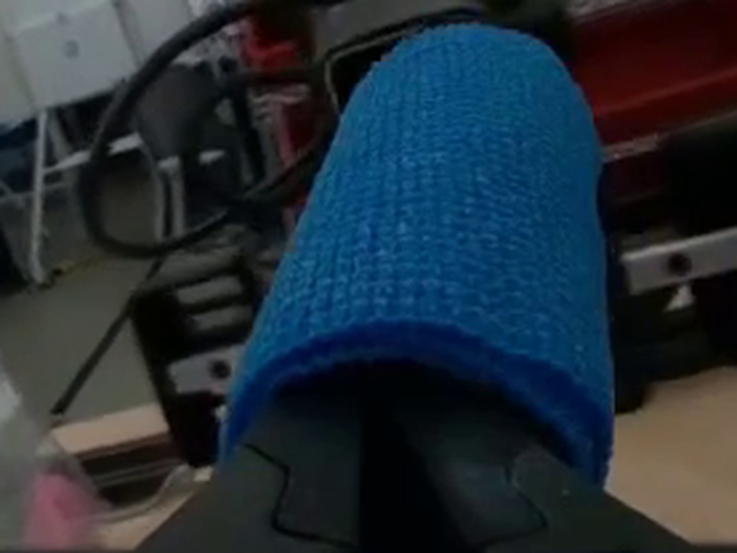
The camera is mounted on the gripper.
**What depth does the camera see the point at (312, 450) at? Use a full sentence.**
The distance between the lens and the point at (312, 450) is 7.4 centimetres.

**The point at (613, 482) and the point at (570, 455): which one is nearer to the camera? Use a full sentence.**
Of the point at (613, 482) and the point at (570, 455), the camera is closer to the point at (570, 455).

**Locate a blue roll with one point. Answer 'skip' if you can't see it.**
(435, 261)

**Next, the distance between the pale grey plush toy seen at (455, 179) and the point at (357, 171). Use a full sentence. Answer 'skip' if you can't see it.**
skip

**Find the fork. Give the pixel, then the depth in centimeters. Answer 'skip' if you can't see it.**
skip

